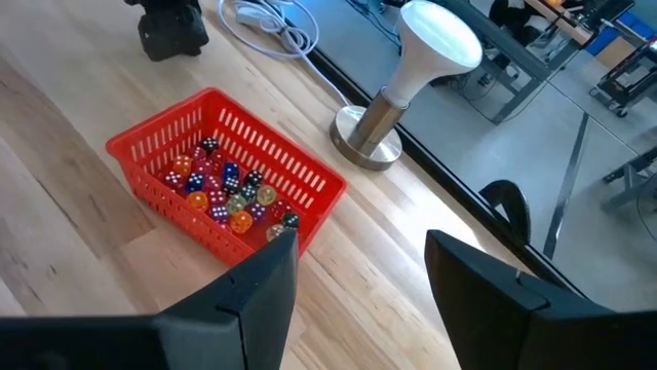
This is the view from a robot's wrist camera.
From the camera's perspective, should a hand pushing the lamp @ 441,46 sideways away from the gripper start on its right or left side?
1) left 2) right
1

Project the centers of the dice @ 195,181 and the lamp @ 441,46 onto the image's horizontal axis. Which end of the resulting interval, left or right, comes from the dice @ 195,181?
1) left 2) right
1

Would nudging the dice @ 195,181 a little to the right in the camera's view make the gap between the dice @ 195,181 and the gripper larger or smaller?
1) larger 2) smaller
2

